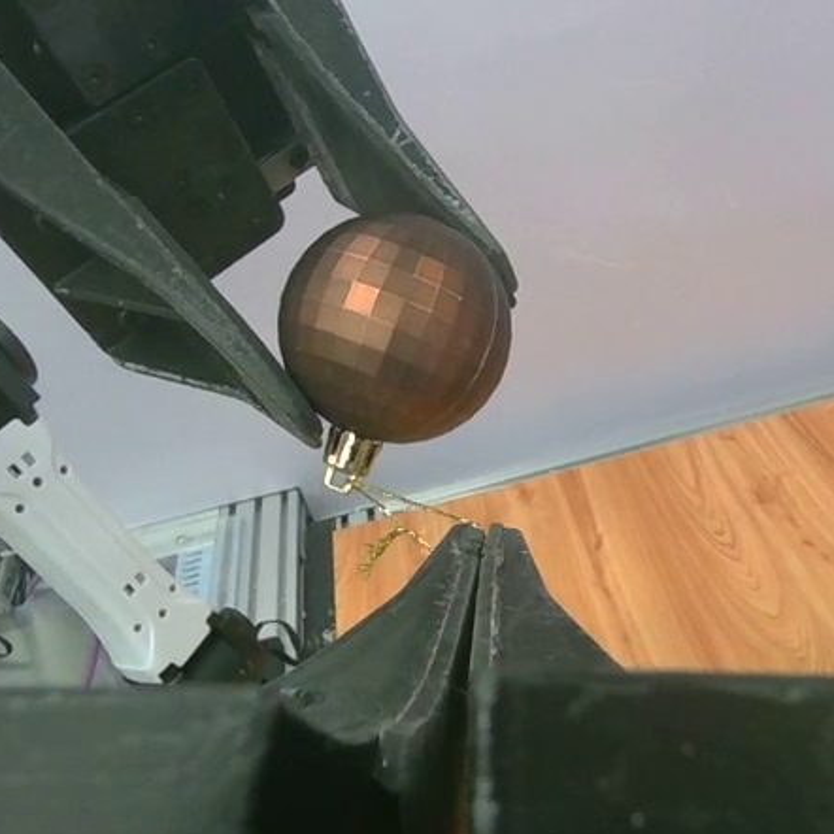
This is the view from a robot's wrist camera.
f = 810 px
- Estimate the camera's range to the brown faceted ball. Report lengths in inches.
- In this image, the depth of the brown faceted ball is roughly 5.8in.
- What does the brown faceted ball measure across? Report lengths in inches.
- A gripper closing on the brown faceted ball needs an opening of about 1.8in.
